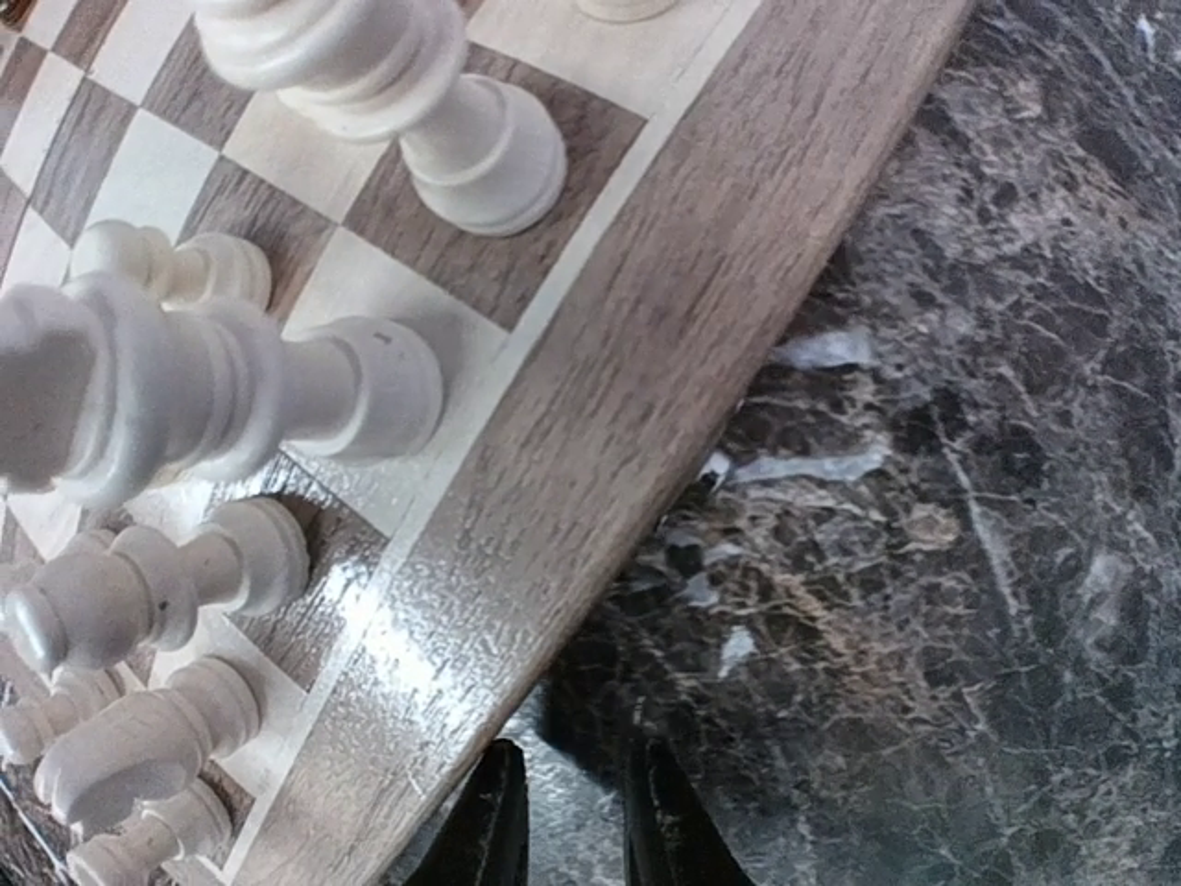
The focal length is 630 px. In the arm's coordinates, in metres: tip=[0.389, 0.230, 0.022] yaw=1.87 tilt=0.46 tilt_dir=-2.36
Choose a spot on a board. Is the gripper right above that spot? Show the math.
Board: pixel (731, 128)
Where the gripper would land: (586, 742)
Error right in the image ~ 0.024 m
Error up in the image ~ 0.090 m
Image right, in the arm's axes = (cos(yaw), sin(yaw)) = (cos(1.87), sin(1.87)) = (-0.295, 0.956)
Image up, in the arm's axes = (-sin(yaw), cos(yaw)) = (-0.956, -0.295)
Move = error right * image right + error up * image up = 0.024 * (-0.295, 0.956) + 0.090 * (-0.956, -0.295) = (-0.093, -0.004) m
Target = tip + move = (0.389, 0.230) + (-0.093, -0.004) = (0.296, 0.226) m
Length of the move = sqrt((-0.093)**2 + (-0.004)**2) = 0.093 m
Lined up (within 0.02 m)? 0.093 >= 0.02, so no
